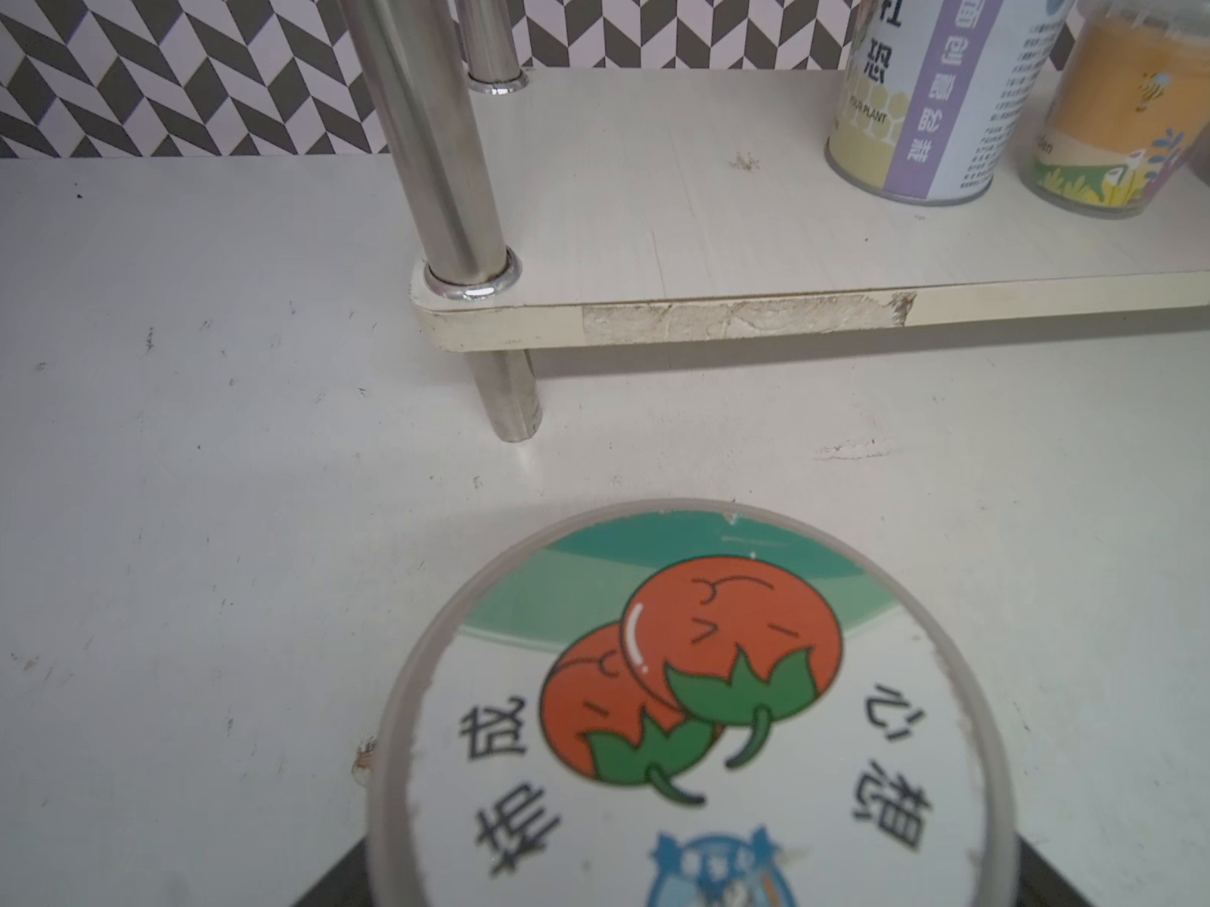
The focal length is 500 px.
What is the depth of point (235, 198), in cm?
30.7
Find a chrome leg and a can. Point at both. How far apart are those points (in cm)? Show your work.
Chrome leg: pixel (502, 369), depth ≈ 18.6 cm
Can: pixel (946, 61), depth ≈ 17.7 cm
Difference in the image plane ≈ 18.6 cm
Depth difference = 18.6 − 17.7 = 0.9 cm
Distance = √(difference in the image plane² + depth difference²) = √(18.6² + 0.9²) = 18.6 cm
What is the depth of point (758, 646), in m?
0.082
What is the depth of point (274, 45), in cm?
31.9
